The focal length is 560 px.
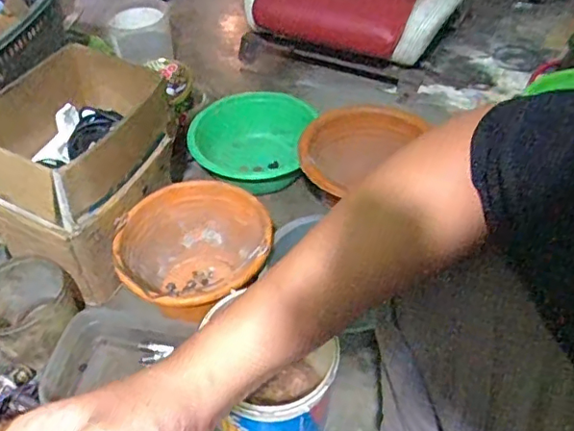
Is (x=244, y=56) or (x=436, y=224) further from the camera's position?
(x=244, y=56)

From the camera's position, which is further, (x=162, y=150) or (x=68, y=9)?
(x=68, y=9)

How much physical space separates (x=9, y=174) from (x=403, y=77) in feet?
3.073

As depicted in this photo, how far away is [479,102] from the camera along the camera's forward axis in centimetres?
138.6

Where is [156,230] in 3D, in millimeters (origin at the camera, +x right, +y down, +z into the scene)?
(-235, 27, 986)

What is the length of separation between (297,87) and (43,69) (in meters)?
0.707

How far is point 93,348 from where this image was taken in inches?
36.01

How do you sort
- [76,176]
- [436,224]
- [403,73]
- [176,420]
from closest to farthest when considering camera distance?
[176,420]
[436,224]
[76,176]
[403,73]

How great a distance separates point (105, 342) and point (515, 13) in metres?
1.316

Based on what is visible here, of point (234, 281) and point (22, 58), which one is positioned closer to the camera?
point (234, 281)

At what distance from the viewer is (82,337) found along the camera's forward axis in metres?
0.912

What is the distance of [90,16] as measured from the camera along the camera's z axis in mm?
1683

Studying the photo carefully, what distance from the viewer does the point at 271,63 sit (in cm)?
144.5

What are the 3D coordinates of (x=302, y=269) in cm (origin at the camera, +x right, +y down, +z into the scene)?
(0.9, 3.3, 34.7)

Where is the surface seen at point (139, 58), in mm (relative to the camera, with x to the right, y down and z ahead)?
(-367, -392, 1354)

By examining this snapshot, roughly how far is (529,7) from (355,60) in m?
0.566

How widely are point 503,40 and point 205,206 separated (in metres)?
0.988

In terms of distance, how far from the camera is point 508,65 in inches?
56.70

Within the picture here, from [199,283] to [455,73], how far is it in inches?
33.70

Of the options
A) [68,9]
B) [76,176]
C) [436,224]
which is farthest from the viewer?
[68,9]

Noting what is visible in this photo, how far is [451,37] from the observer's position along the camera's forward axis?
1399 mm

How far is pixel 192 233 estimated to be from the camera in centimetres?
100.3

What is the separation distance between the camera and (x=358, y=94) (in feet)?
4.631
